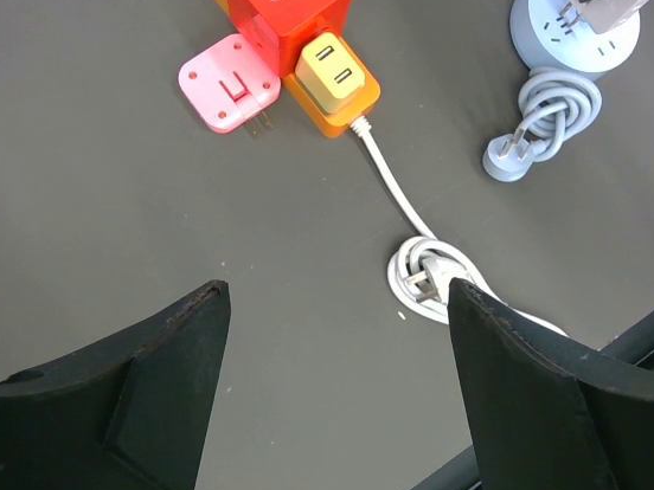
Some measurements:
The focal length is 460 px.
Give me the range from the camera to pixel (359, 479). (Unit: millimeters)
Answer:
Pixel (359, 479) appears at a camera distance of 358mm.
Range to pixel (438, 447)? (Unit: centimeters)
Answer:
The distance between the lens and pixel (438, 447) is 36.7cm.
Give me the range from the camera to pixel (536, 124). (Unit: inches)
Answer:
Pixel (536, 124) has a depth from the camera of 14.7in.
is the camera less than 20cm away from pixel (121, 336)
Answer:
Yes
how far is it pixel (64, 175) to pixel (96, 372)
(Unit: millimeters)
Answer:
In the real scene, pixel (64, 175) and pixel (96, 372) are separated by 309mm, point to point.
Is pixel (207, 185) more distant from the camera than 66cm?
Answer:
No
